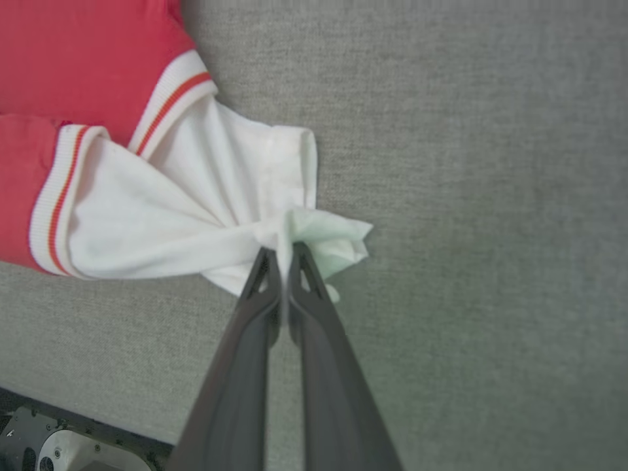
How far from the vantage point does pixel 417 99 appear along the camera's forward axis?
0.390ft

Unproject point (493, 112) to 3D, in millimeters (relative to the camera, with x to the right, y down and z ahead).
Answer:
(62, -43, 115)

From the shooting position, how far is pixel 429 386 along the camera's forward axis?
119mm

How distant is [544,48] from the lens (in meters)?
0.114

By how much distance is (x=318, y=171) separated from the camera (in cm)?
12.5

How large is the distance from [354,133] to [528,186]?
62mm

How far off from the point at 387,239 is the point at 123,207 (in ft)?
0.335

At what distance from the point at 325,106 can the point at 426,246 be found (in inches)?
2.52

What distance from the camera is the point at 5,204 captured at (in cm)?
11.5

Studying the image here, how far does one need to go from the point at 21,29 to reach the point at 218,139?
0.115 meters

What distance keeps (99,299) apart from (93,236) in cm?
3.2

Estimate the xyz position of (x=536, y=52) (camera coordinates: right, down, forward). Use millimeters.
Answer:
(76, -63, 114)

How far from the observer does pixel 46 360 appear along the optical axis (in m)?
0.133

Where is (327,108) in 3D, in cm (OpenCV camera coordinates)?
(0.5, -4.8, 12.3)

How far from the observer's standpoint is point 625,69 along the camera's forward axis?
11.0 centimetres

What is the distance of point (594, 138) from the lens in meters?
0.111

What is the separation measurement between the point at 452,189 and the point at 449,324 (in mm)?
48

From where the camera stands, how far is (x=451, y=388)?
11.8 centimetres
